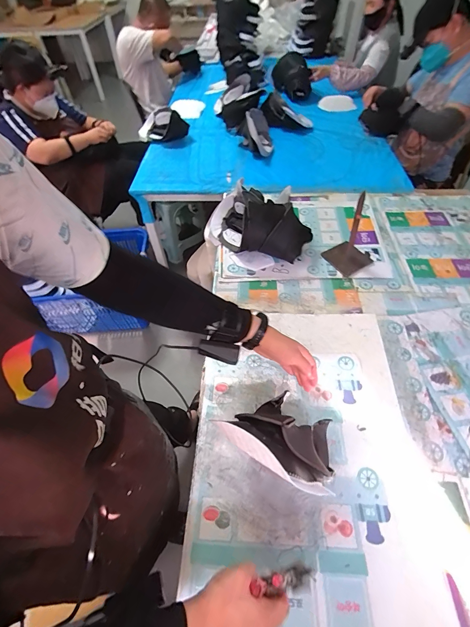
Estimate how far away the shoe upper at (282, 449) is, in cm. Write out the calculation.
Opposite edges: (216, 421), (327, 496)
Physical size: about 21.9 cm
Size in pixels = sqrt((327 - 216)^2 + (496 - 421)^2) = 134 px
Focal length: about 310 px
Depth = focal length * physical size / size in pixels = 310 * 21.9 / 134 = 50.7 cm
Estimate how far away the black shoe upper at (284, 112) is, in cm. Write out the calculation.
Opposite edges: (268, 94), (311, 130)
Physical size: about 28.1 cm
Size in pixels = sqrt((311 - 268)^2 + (130 - 94)^2) = 56 px
Depth = focal length * physical size / size in pixels = 310 * 28.1 / 56 = 155.6 cm
